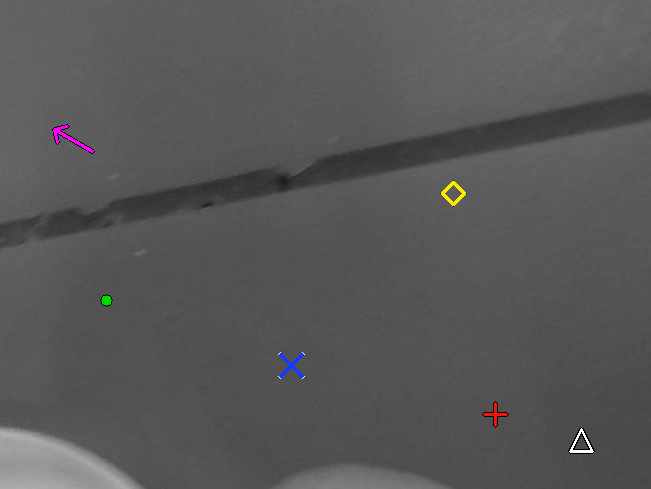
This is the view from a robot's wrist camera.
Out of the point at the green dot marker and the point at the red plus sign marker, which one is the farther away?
That's the point at the green dot marker.
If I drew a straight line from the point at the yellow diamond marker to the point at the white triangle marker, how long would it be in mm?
About 86 mm.
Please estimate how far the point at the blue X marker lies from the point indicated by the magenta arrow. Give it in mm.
Best guess: 134 mm.
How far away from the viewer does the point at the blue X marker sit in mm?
I'd say 236 mm.
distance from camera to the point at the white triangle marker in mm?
Approximately 212 mm.
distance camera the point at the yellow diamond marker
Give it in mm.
Looks like 235 mm.
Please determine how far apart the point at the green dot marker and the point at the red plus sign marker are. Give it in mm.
My estimate is 141 mm.
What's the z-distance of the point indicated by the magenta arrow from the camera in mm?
Roughly 275 mm.
